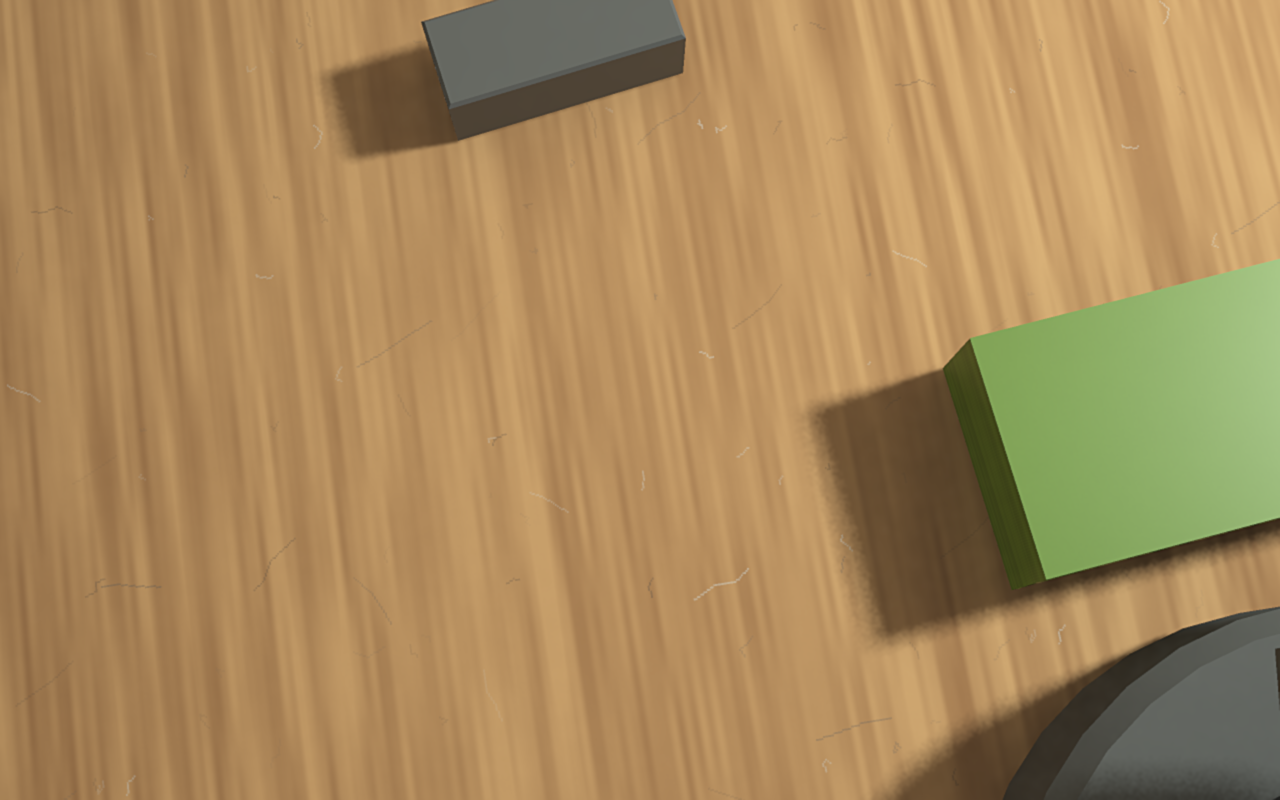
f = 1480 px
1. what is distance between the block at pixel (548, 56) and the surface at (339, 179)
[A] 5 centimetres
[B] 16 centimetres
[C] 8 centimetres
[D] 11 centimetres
A
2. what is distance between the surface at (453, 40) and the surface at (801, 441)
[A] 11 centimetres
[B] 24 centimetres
A
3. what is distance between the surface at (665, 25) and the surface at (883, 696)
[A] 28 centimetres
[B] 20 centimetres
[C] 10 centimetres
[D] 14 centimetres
D
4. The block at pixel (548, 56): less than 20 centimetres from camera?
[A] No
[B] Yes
A
